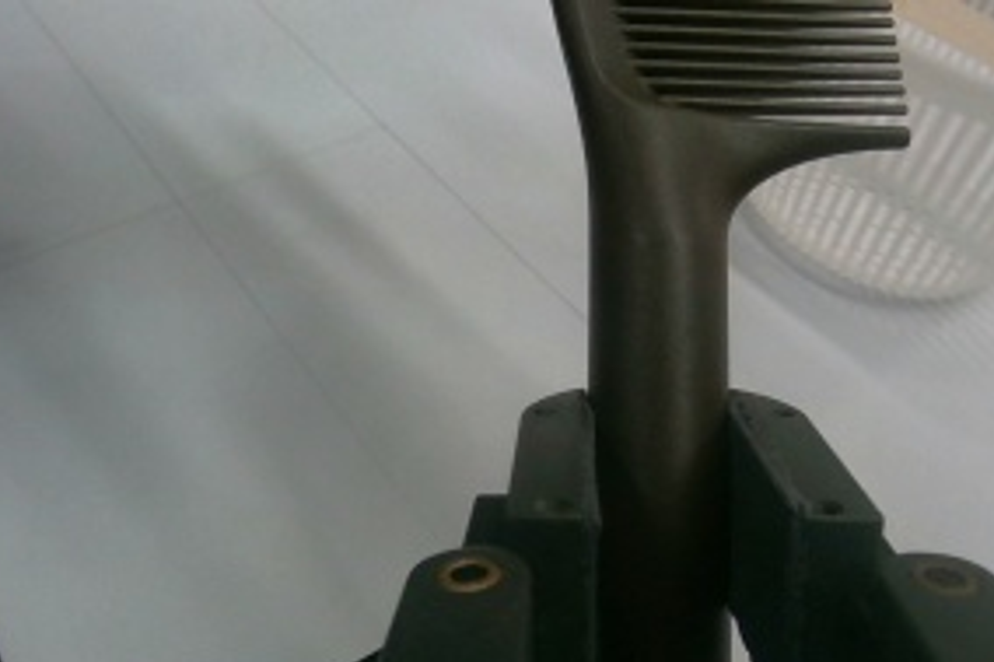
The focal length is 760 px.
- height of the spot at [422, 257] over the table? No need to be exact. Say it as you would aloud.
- zero centimetres
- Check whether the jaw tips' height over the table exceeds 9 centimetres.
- yep
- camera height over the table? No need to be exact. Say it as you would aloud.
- twenty-one centimetres
